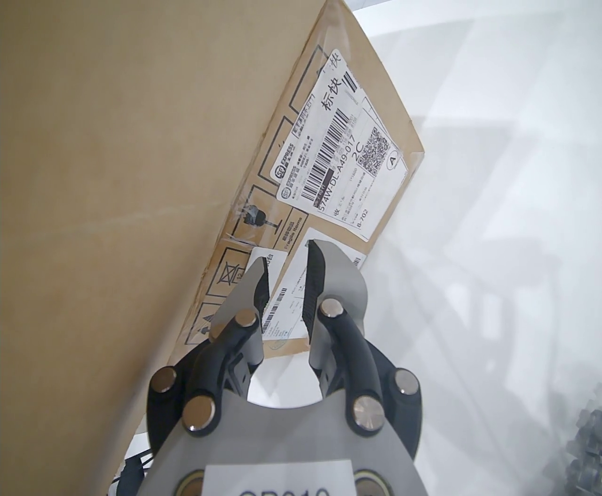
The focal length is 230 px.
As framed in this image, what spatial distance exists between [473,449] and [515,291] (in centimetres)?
11.7

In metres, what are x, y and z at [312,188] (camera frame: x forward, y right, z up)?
(0.147, 0.011, 0.036)

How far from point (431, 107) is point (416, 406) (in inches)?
10.38

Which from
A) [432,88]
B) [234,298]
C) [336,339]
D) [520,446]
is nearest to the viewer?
[336,339]

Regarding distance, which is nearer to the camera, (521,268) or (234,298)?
(234,298)

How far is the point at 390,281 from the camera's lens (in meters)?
0.22

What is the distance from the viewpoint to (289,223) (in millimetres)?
147

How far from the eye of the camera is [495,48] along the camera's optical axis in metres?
0.18

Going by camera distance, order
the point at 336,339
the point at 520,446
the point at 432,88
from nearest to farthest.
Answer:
the point at 336,339, the point at 520,446, the point at 432,88

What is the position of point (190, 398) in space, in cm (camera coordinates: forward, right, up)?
(6.0, -2.8, -4.1)

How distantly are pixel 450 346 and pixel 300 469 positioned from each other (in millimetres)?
178

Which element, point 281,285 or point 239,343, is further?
point 281,285

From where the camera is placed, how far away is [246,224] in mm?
128

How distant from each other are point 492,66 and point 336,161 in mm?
191

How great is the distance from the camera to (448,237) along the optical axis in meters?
0.19

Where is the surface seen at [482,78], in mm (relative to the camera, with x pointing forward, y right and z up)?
(190, 172, 154)

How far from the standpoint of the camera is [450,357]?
172 millimetres

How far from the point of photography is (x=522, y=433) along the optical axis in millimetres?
133

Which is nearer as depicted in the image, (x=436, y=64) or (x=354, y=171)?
(x=354, y=171)

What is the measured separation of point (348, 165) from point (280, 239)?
0.07 m

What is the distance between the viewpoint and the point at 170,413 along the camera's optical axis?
0.06 m

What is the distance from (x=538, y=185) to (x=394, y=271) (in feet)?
0.41

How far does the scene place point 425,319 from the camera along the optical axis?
0.622 ft
